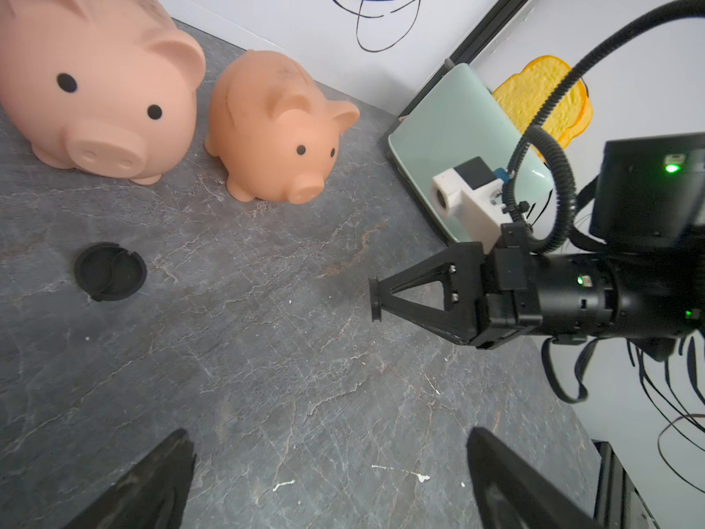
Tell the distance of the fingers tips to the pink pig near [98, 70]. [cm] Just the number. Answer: 18.6
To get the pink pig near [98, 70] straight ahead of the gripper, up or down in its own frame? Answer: up
